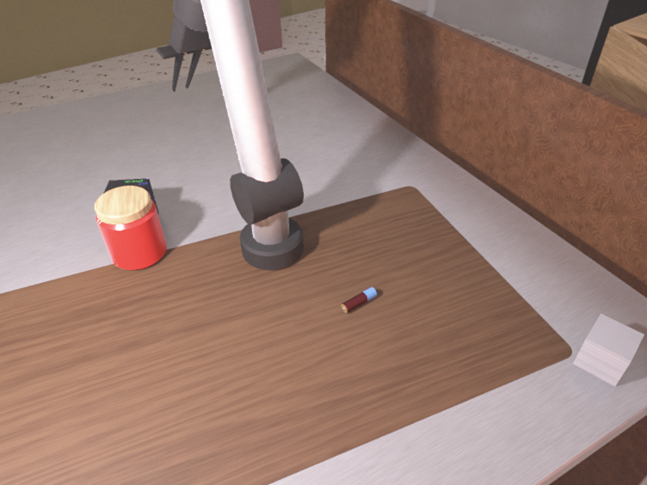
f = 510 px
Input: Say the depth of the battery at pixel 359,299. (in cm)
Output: Around 66.2 cm
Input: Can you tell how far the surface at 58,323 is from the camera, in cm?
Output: Around 65.6 cm
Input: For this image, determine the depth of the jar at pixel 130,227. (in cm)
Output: Around 67.6 cm
